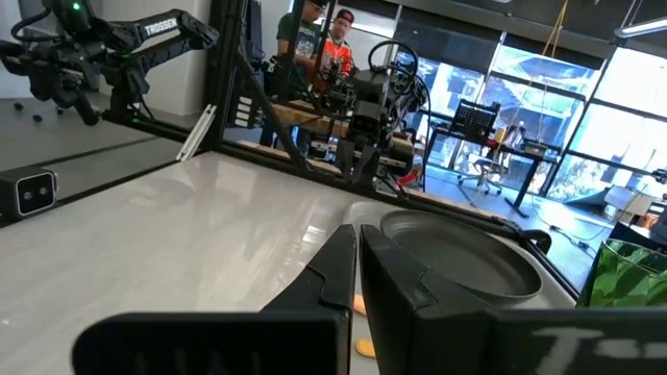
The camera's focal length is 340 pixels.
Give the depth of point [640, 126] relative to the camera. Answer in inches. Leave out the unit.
177.1
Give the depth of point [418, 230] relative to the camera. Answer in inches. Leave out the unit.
25.4
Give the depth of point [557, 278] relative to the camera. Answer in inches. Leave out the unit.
23.2
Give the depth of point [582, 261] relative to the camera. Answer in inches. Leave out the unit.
130.0
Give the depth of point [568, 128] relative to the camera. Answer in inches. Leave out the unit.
183.9
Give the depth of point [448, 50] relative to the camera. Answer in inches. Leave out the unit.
186.2
